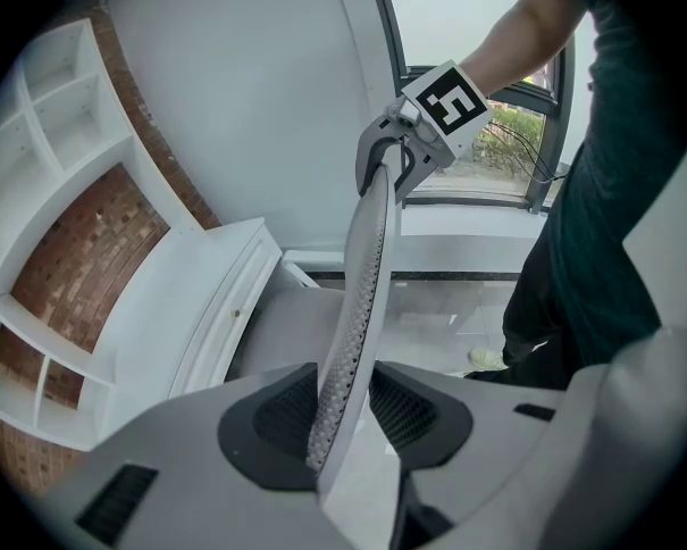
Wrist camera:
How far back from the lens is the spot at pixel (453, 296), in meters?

~0.948 m

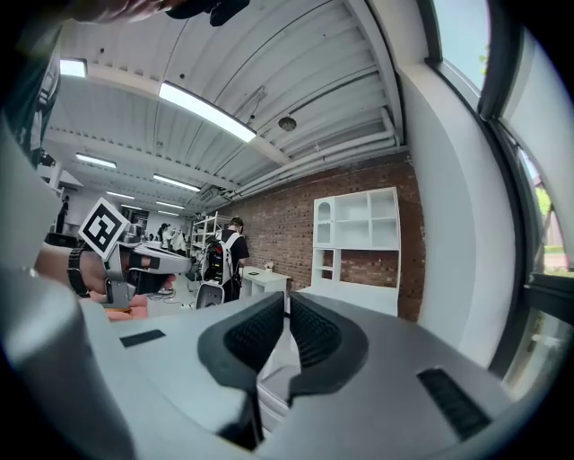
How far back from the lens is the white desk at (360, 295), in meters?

~1.251 m

